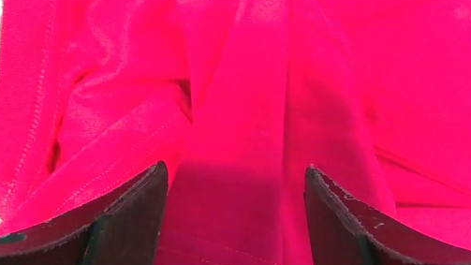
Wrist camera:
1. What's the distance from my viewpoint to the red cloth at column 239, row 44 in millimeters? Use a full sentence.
Along the camera's viewing axis, the red cloth at column 239, row 44 is 162 mm out.
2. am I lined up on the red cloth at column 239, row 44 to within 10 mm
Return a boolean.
False
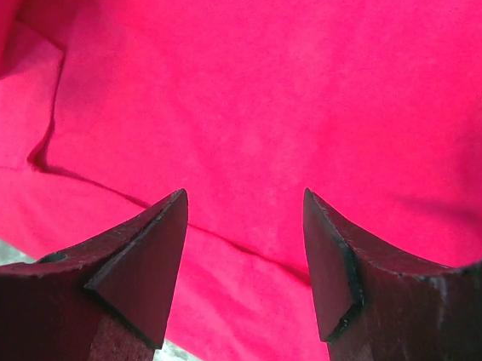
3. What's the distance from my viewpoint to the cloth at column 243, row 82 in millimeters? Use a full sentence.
Along the camera's viewing axis, the cloth at column 243, row 82 is 240 mm out.
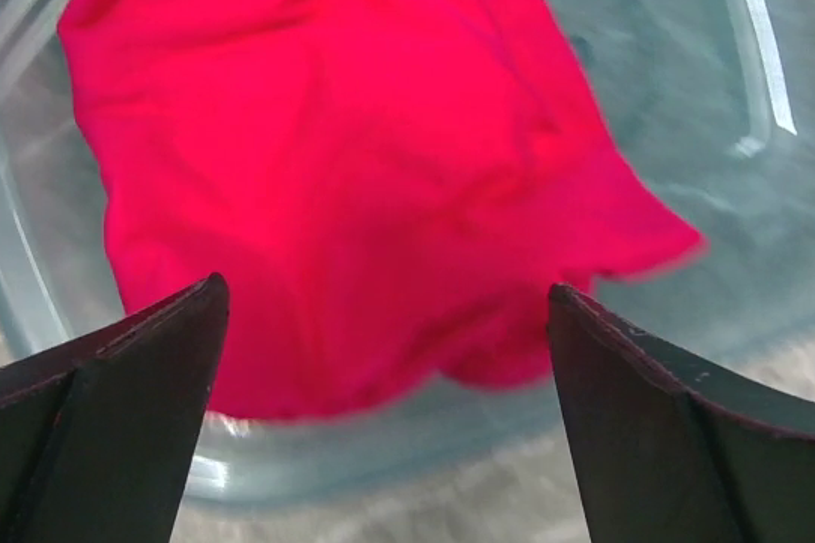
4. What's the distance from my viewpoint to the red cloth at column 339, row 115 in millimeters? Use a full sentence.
Along the camera's viewing axis, the red cloth at column 339, row 115 is 220 mm out.
